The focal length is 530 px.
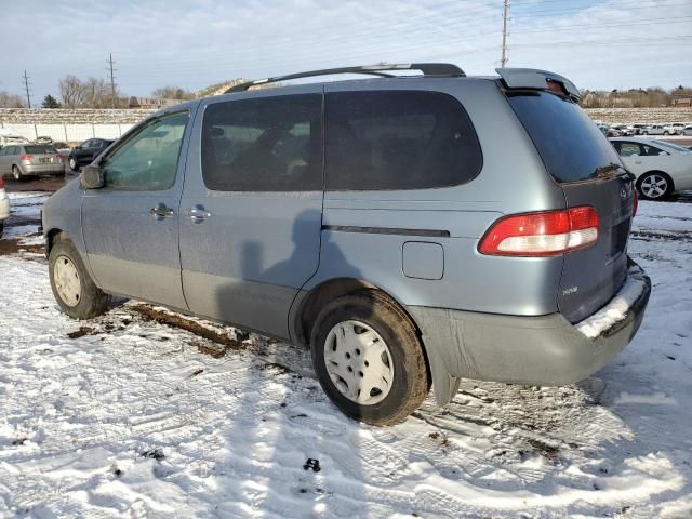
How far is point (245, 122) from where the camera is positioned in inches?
139

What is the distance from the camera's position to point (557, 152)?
2686mm

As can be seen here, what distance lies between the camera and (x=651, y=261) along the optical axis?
648cm

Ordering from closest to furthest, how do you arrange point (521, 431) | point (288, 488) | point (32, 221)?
point (288, 488) < point (521, 431) < point (32, 221)

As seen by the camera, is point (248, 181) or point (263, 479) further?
point (248, 181)

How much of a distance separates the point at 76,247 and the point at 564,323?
4.05 metres

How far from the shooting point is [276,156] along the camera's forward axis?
3.33 m

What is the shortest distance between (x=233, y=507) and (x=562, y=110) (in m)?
2.69

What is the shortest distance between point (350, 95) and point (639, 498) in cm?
251

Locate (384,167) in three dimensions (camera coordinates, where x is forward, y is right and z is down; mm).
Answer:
(2875, 207, -499)

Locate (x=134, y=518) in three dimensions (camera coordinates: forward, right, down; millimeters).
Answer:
(2354, -934, 1145)

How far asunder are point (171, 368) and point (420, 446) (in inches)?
76.7

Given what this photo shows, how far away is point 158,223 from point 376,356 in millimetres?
1978

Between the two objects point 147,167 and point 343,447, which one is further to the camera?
point 147,167

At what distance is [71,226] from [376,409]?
324 cm

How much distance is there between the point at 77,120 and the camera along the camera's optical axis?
57.2m

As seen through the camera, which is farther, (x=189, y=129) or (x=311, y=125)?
(x=189, y=129)

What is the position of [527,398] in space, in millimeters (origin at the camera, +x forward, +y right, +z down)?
(3391, 1153, 885)

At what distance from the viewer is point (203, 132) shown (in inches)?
146

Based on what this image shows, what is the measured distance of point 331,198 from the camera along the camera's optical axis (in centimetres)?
303

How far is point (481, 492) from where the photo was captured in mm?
2504

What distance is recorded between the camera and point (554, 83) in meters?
3.01

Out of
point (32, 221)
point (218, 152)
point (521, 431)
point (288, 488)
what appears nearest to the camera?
point (288, 488)
